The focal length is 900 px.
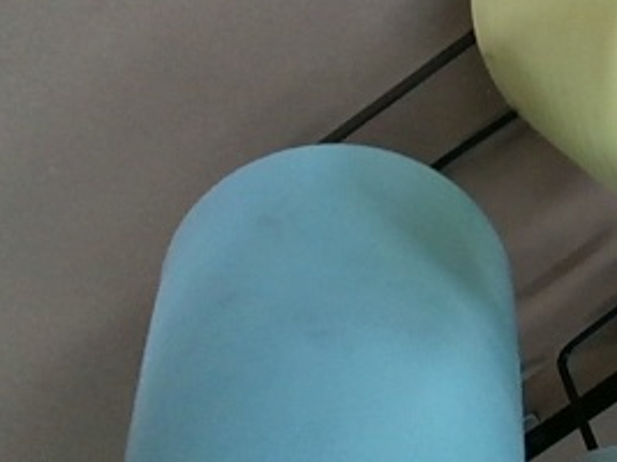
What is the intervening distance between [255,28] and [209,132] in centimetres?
3.6

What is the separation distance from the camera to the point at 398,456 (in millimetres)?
119

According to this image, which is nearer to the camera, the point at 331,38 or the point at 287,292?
the point at 287,292

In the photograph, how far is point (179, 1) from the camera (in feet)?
0.89

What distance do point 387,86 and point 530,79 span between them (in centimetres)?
12.3

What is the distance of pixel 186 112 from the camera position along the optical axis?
0.927ft

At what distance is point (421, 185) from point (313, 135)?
0.379 ft

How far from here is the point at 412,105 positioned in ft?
0.91

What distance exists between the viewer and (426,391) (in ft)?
0.42

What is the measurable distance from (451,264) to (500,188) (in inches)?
5.29

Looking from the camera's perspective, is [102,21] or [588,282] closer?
[102,21]

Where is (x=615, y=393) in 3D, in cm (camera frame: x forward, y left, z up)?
(30.0, -10.5, -5.5)

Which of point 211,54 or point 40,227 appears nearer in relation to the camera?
point 211,54

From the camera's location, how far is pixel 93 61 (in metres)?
0.28

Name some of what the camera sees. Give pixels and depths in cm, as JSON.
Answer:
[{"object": "blue cup", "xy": [320, 444], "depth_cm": 12.0}]

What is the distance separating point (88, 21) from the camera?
27.4cm

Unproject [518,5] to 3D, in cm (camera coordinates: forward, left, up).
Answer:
(15.5, -3.7, 4.0)

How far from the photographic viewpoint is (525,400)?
12.19 inches
